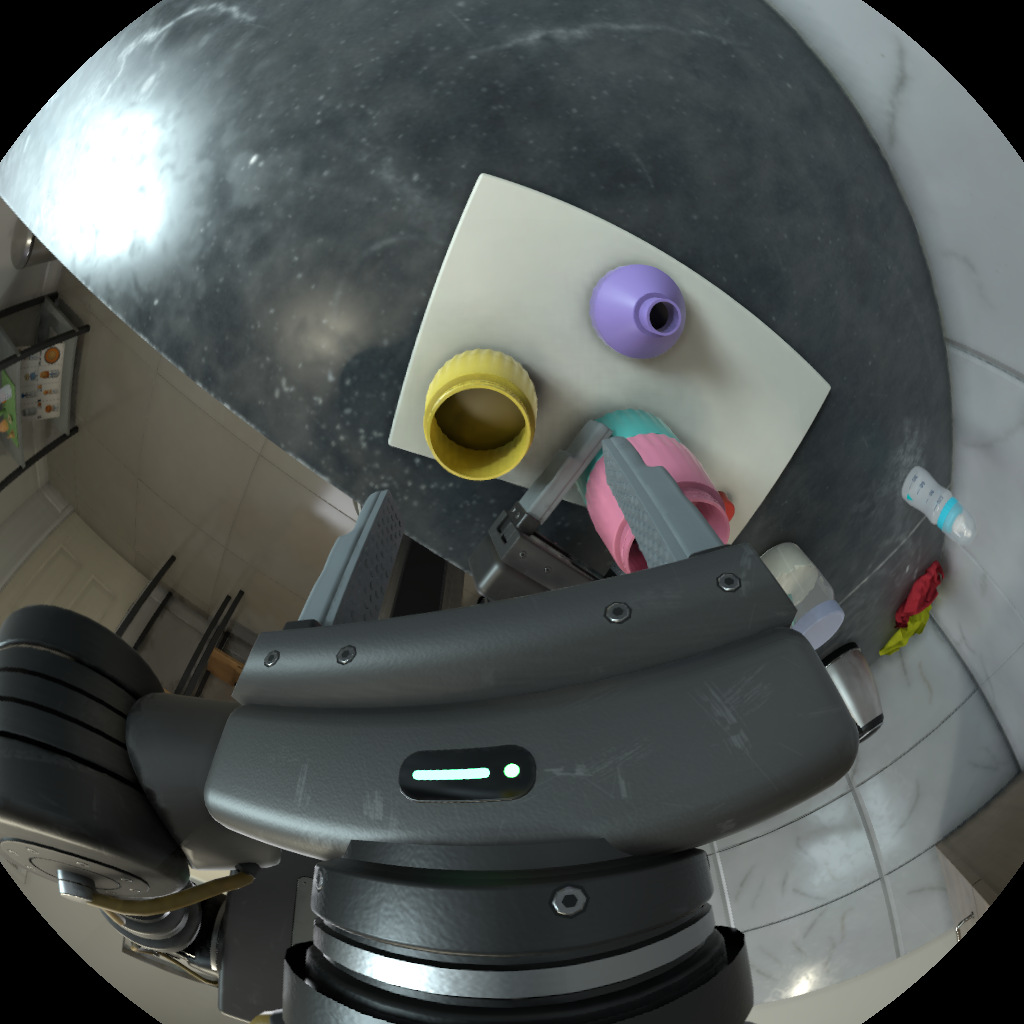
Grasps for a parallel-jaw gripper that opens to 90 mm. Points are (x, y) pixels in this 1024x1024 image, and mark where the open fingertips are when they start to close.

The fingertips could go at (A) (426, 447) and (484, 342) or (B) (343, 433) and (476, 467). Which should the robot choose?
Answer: A

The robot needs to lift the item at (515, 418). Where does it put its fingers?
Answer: [[410, 405], [549, 420]]

